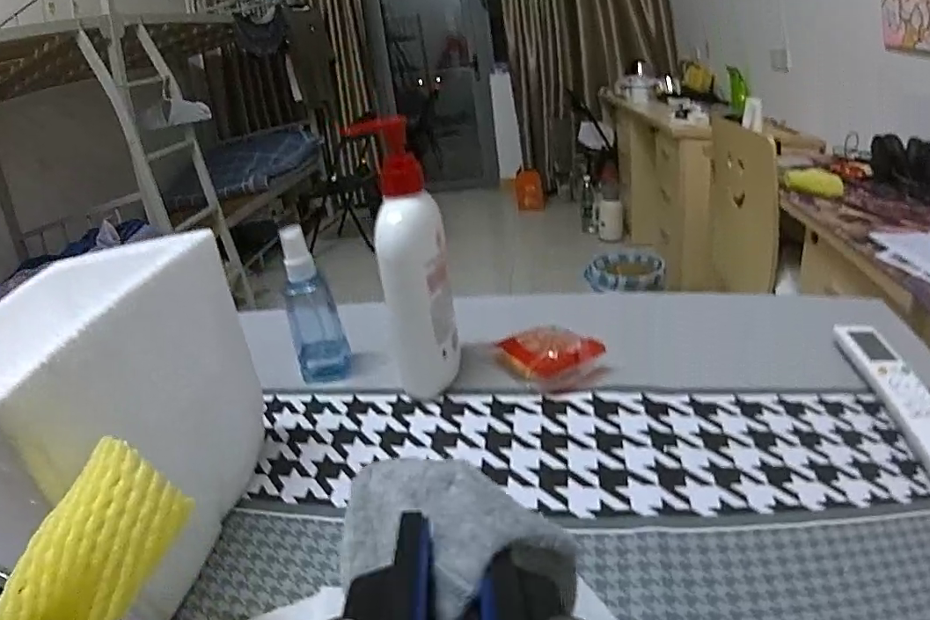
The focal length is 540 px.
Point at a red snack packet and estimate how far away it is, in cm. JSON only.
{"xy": [549, 353], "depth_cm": 38.7}
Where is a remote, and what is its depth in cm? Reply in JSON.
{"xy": [906, 402], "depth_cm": 28.9}
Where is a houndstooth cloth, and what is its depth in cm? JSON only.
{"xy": [670, 450], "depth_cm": 32.0}
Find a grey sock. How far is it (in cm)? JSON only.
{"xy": [441, 522], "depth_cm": 11.5}
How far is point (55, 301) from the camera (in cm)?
31.3
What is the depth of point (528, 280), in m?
2.36
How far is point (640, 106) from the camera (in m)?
2.04
